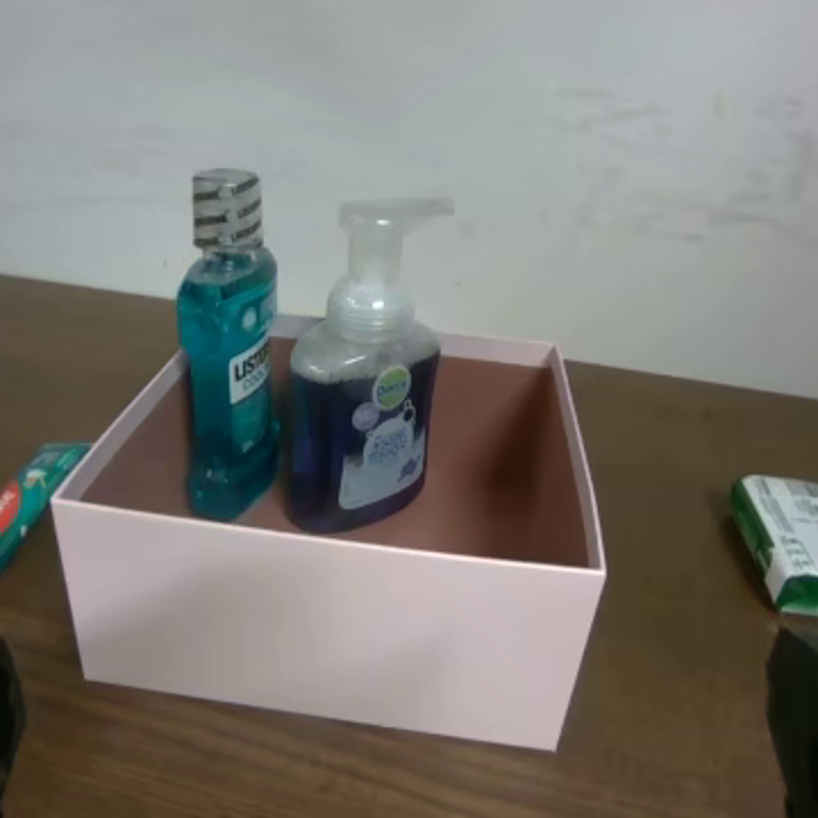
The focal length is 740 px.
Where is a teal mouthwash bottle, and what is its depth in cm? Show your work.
Position in the image: (228, 291)
Opposite edges: (181, 344), (267, 343)
Size in pixels = √((267 - 181)² + (344 - 343)²) = 86 px
Physical size ≈ 4.0 cm
Depth = focal length · physical size / size in pixels = 740 · 4.0 / 86 = 34.4 cm
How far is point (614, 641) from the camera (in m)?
0.339
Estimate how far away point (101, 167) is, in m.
0.639
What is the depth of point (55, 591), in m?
0.344
